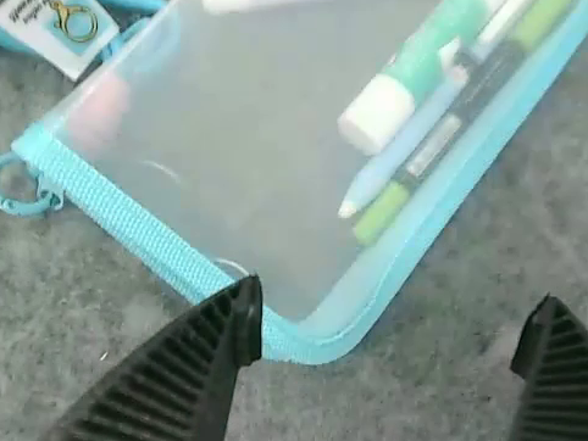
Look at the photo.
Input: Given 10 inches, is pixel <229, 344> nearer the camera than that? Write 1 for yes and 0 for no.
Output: 1
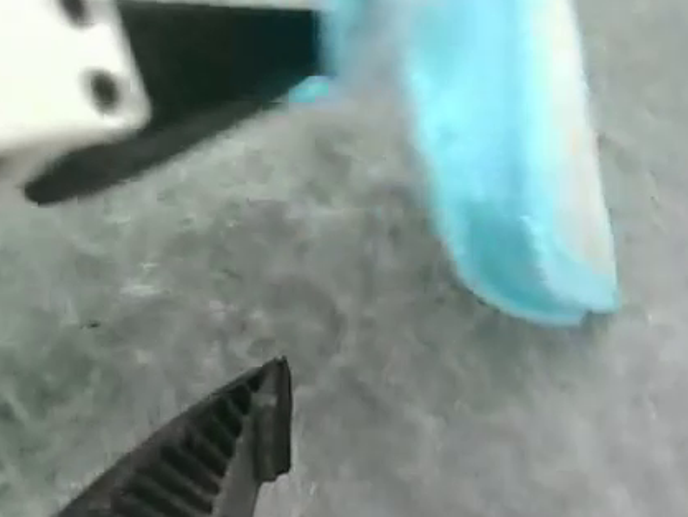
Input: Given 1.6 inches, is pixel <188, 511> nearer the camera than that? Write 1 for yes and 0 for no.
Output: 0
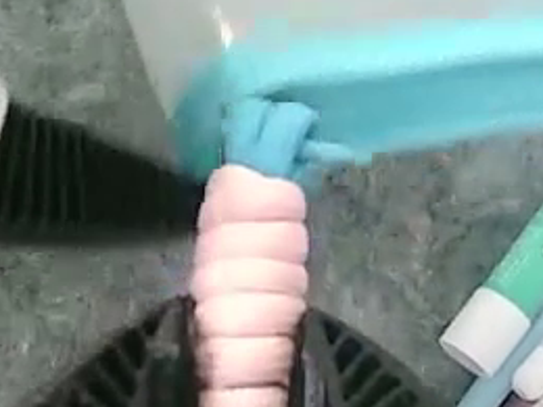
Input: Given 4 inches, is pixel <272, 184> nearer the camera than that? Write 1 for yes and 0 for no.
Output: 0
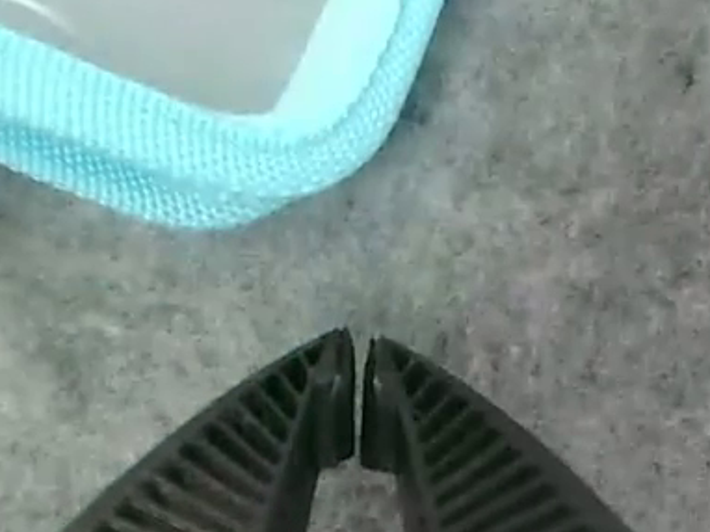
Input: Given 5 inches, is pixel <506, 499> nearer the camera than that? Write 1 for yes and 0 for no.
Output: 1
